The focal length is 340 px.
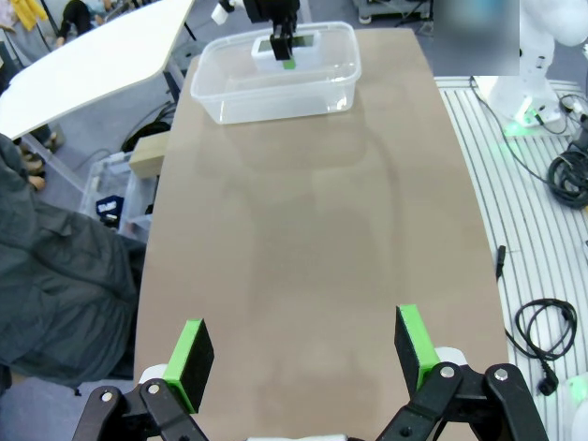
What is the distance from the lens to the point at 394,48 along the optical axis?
0.734m

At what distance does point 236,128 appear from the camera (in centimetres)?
68.7

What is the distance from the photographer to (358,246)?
530 millimetres

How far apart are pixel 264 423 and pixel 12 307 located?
433 millimetres

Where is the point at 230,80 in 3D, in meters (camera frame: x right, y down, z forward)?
(-0.151, -0.334, 0.755)

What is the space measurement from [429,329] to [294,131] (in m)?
0.437

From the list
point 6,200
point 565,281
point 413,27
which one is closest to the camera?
point 6,200

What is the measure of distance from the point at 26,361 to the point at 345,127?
2.449 ft

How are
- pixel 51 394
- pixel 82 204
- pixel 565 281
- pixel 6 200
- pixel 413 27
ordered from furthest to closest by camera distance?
pixel 413 27, pixel 82 204, pixel 51 394, pixel 565 281, pixel 6 200

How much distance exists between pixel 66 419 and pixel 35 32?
4.030 m

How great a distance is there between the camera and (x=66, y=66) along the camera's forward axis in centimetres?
108.3

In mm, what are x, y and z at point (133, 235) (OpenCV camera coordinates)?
(-848, 76, 1664)

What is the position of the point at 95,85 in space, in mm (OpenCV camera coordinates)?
(-648, -443, 924)

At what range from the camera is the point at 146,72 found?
872 mm

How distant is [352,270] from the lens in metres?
0.514

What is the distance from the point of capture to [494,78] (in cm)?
79.3

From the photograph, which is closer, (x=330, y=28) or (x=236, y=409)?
(x=236, y=409)

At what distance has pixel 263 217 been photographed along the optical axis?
0.581 metres

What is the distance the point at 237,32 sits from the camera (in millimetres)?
2478

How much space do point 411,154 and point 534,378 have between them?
19.60 inches

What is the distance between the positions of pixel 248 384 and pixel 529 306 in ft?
1.783

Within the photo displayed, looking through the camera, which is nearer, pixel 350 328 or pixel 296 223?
pixel 350 328

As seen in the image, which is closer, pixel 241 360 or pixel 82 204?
pixel 241 360
